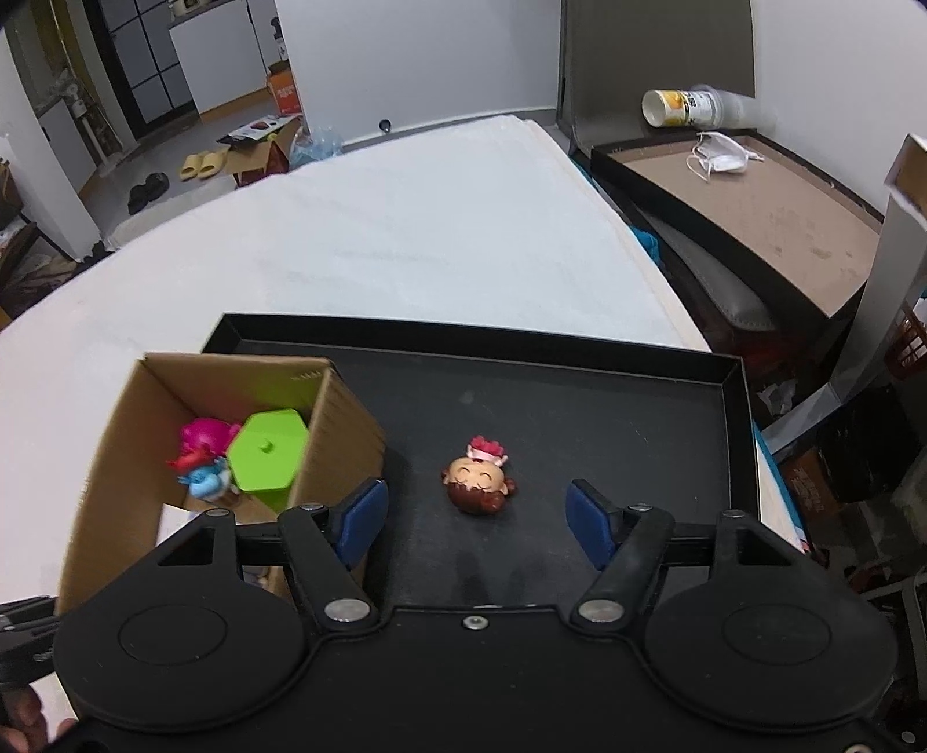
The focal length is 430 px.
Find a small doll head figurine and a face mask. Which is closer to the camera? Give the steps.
Small doll head figurine: pixel (478, 485), depth ≈ 22.4 cm
Face mask: pixel (716, 150), depth ≈ 48.2 cm
Comparison: 22.4 < 48.2
Closer to the camera: small doll head figurine
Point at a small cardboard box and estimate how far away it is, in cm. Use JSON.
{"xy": [281, 84], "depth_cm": 140.5}
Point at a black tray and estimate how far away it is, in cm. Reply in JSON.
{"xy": [652, 424], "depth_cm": 26.1}
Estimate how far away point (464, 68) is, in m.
1.12
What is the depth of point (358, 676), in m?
0.04
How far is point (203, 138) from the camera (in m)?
1.62
